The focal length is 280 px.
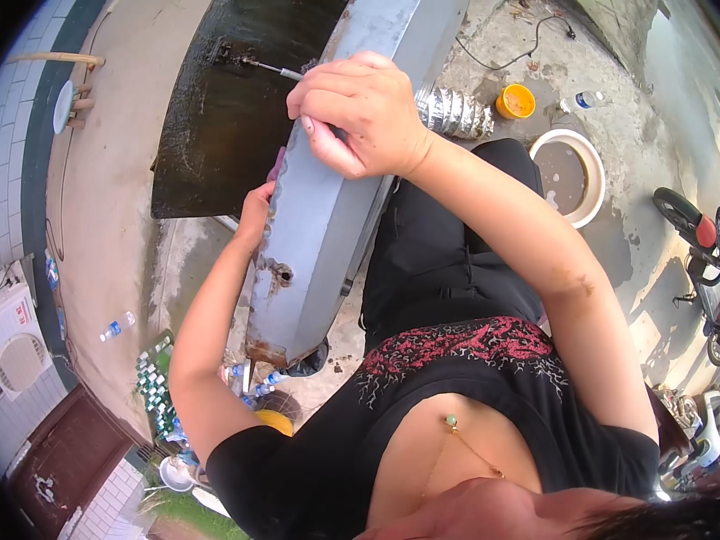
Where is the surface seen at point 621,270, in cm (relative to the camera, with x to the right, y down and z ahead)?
(122.2, -0.5, 86.3)

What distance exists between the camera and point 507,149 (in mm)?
477

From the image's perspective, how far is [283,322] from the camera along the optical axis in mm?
275

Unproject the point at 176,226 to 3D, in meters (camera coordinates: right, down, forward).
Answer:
(-0.748, -0.177, 0.939)

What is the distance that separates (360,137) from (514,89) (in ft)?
3.017

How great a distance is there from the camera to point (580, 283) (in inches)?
7.50

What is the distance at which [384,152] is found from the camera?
0.182 m

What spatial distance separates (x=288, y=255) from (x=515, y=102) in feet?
3.364

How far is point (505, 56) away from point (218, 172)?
3.522 ft

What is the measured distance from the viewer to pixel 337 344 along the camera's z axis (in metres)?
1.246

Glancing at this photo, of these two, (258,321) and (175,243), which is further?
(175,243)

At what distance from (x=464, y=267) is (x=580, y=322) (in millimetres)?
264

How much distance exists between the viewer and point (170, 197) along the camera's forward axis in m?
0.399

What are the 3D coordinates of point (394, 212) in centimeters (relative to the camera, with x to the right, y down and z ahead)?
(6.1, -10.4, 49.0)

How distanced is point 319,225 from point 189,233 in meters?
0.963

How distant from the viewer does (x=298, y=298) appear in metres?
0.263

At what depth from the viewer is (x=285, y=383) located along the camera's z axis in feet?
4.735

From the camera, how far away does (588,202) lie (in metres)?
0.779

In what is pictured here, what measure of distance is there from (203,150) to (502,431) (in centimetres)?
56.5
